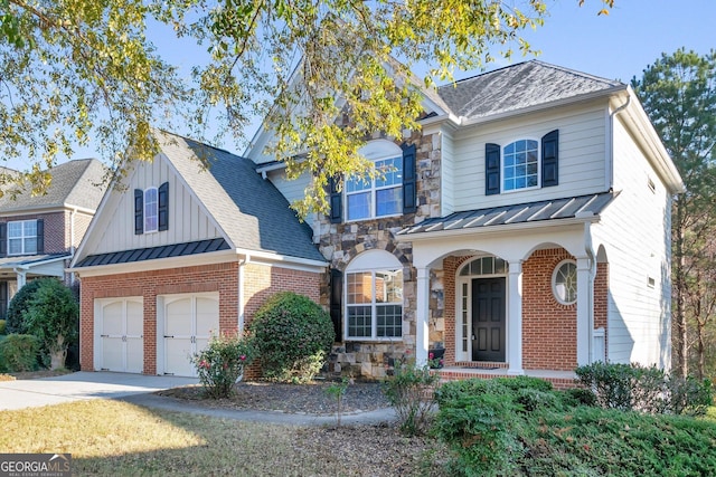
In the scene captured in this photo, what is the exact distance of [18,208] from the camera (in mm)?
22547

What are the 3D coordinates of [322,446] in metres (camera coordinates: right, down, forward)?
(-0.43, 2.54, 7.10)

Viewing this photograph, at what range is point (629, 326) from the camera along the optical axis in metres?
12.6

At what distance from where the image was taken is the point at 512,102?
13.2 meters

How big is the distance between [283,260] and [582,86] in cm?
777

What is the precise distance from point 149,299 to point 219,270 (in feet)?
9.22

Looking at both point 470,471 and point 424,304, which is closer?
point 470,471

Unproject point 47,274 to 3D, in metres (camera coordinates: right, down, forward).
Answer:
(-11.14, 1.28, 20.86)

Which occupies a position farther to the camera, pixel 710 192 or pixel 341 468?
pixel 710 192

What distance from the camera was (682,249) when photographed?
20.3 metres

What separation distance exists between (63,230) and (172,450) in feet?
58.8

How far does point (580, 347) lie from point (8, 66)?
10.4 m

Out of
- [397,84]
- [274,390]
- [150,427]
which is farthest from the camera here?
[397,84]

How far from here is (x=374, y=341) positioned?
13922mm

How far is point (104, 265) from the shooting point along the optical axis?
623 inches

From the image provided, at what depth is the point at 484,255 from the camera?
13.4m

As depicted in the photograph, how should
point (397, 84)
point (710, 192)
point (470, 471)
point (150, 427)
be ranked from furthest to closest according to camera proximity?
point (710, 192) > point (397, 84) > point (150, 427) > point (470, 471)

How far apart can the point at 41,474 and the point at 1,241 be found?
20141 mm

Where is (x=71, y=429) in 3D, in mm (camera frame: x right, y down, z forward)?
(-3936, 2624, 7977)

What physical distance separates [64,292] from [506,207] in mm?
13890

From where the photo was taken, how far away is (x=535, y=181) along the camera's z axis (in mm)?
12586

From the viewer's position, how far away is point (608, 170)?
1155 cm

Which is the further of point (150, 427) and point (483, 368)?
point (483, 368)
